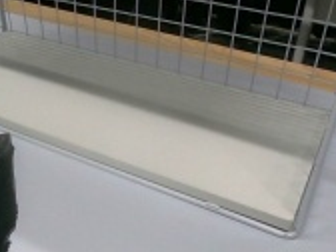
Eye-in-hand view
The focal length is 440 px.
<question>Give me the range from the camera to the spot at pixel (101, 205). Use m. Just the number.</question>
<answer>0.311</answer>
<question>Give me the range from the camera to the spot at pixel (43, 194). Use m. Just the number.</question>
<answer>0.315</answer>
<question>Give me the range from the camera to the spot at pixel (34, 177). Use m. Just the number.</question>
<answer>0.331</answer>
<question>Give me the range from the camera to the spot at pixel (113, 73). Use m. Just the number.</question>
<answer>0.452</answer>
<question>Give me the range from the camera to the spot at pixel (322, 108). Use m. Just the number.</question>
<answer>0.423</answer>
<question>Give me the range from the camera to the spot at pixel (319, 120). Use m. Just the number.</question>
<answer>0.397</answer>
